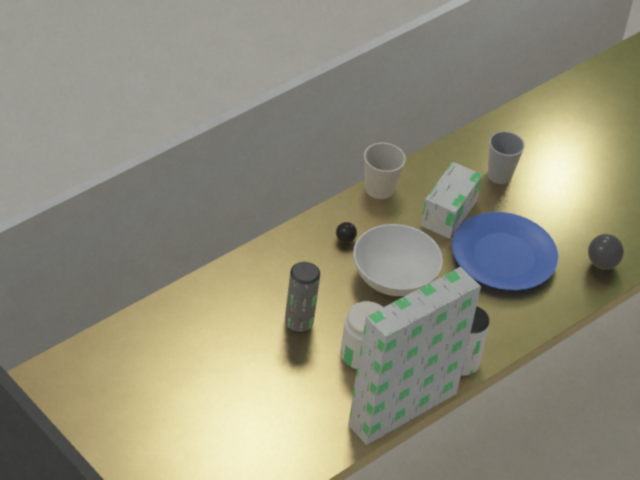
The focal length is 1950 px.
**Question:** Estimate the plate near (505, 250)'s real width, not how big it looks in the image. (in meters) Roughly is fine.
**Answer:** 0.2

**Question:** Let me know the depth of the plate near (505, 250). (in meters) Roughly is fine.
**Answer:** 3.6

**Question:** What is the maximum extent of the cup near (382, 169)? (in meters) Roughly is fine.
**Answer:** 0.1

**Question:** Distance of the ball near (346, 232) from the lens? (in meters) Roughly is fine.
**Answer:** 3.6

